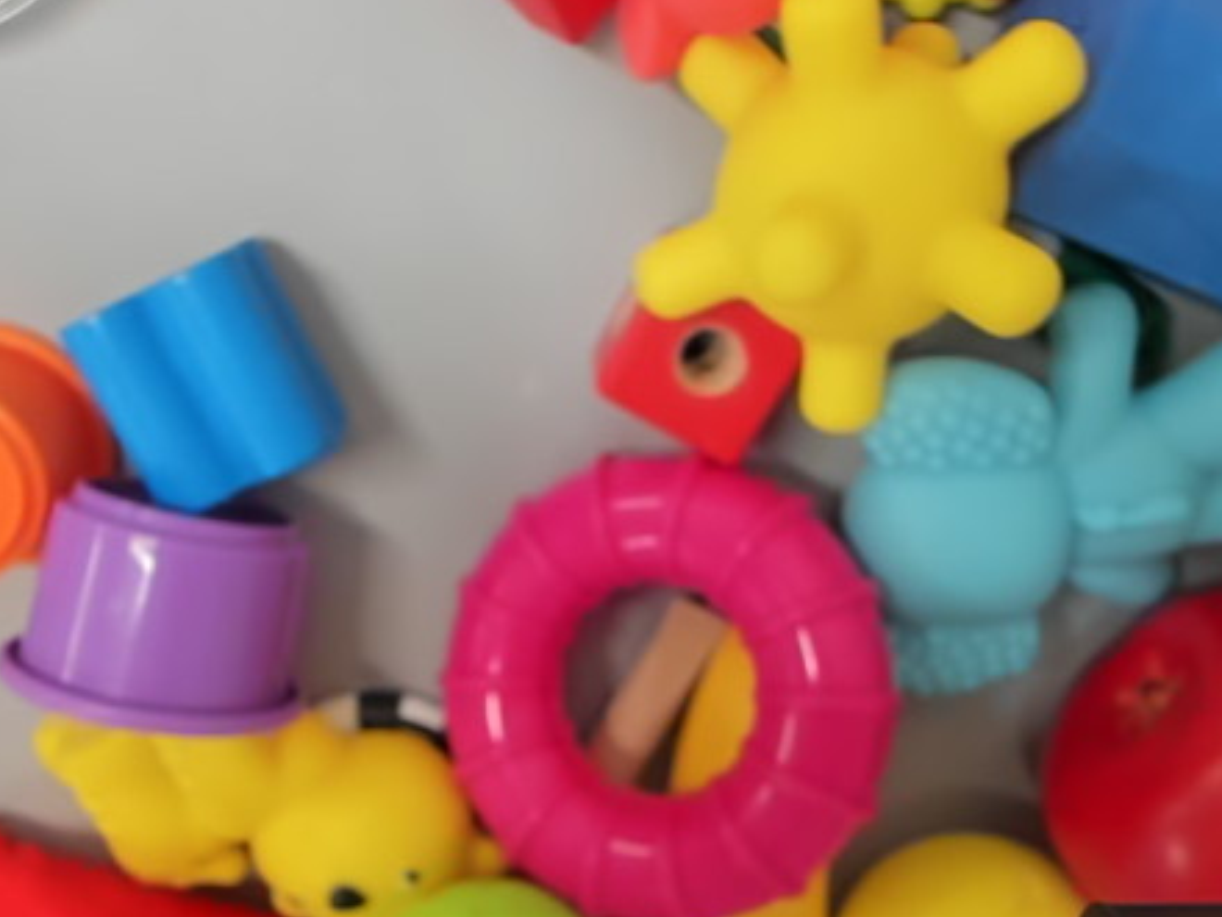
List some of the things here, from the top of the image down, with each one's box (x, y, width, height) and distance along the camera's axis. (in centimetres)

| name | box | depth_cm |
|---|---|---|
| blue plastic cup | [61, 239, 283, 272] | 26.0 |
| red cube | [597, 297, 203, 167] | 26.9 |

